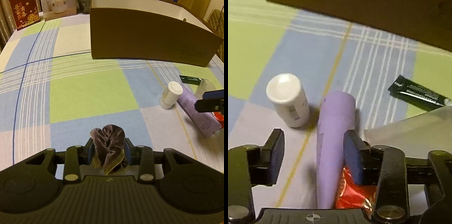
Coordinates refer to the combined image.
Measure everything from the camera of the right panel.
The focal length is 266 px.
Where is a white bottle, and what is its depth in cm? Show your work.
Location: (288, 100)
Edges: (275, 109), (304, 92)
Apparent size = sqrt((304 - 275)^2 + (109 - 92)^2) = 34 px
Real size: about 2.6 cm
Distance = focal length * real size / apparent size = 266 * 2.6 / 34 = 20.3 cm
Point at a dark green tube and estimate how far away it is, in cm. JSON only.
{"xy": [426, 98], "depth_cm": 21.1}
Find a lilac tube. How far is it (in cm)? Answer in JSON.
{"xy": [334, 131], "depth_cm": 18.7}
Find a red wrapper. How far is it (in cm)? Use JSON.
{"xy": [354, 193], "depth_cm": 14.9}
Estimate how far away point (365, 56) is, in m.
0.261
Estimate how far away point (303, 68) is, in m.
0.267
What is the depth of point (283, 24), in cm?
30.8
